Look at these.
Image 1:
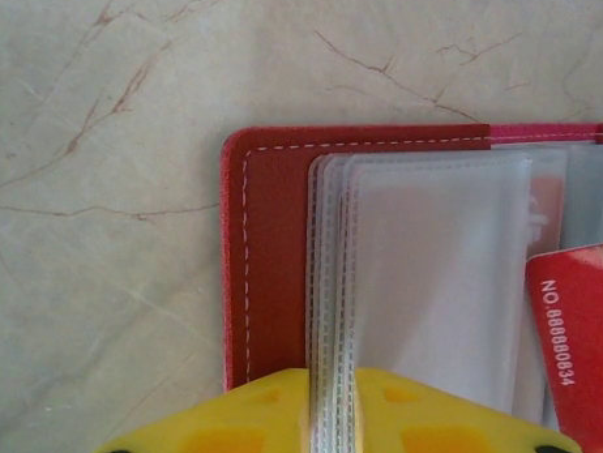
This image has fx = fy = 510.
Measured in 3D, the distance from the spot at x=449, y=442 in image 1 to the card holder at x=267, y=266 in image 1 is 3.9 cm.
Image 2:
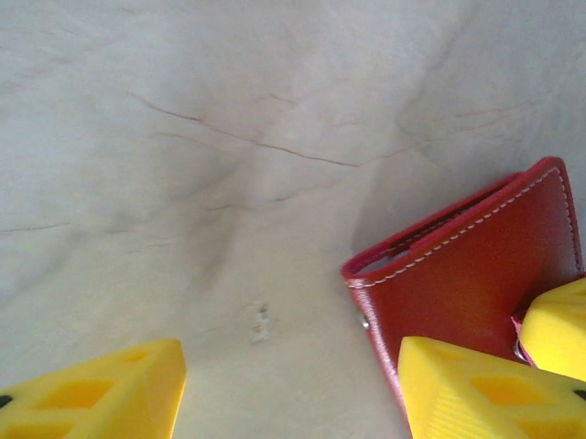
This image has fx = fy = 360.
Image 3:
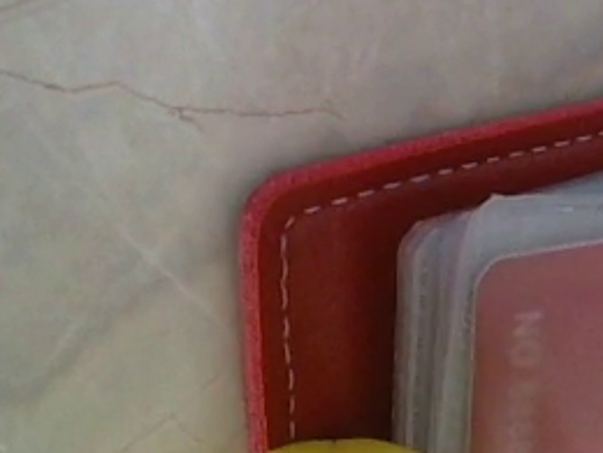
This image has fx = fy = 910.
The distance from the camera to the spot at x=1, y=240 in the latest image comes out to 7.2 cm.
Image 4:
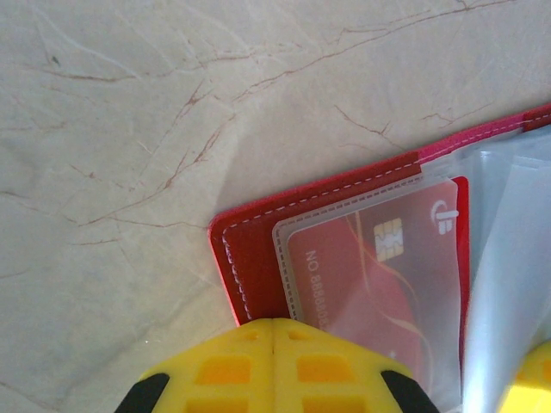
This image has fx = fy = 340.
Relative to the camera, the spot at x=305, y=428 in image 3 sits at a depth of 9.0 cm.
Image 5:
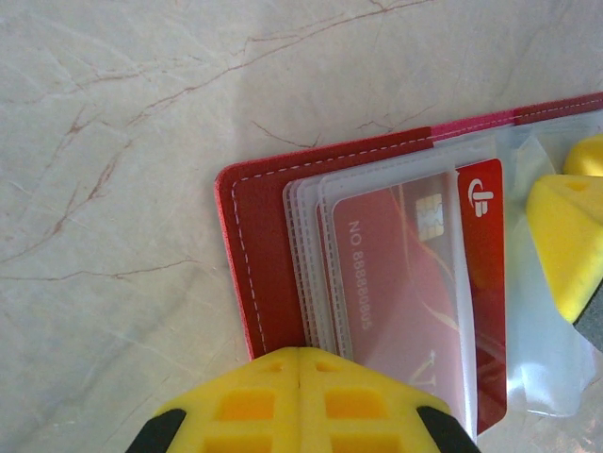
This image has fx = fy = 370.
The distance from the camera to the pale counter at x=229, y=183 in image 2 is 9.3 cm.
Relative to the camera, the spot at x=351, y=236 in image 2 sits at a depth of 10.8 cm.
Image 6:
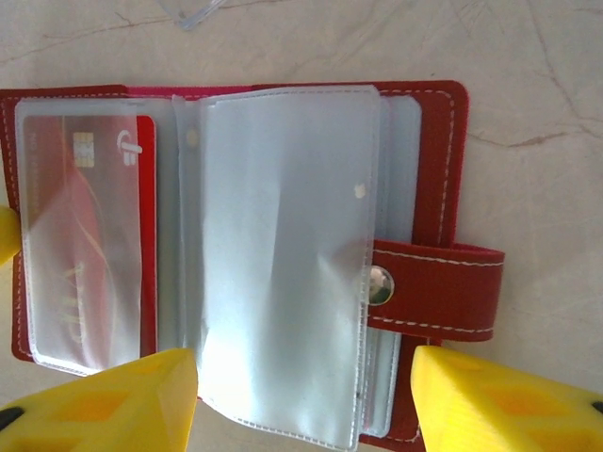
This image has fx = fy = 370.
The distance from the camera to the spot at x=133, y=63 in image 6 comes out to 12.3 cm.
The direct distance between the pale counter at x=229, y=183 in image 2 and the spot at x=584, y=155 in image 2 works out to 13.1 cm.
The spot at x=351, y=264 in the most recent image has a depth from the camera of 9.5 cm.
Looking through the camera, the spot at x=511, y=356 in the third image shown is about 8.7 cm away.
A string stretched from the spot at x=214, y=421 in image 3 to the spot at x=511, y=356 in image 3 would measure 2.9 cm.
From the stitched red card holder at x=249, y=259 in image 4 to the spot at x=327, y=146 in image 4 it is 3.4 cm.
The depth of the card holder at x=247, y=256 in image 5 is 8.3 cm.
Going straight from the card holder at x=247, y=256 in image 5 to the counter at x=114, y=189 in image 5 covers 3.0 cm.
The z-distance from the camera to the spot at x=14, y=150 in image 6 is 13.3 cm.
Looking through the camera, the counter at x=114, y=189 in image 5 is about 7.2 cm away.
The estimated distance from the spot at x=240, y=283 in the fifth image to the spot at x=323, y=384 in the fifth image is 2.8 cm.
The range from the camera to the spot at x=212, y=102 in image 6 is 11.0 cm.
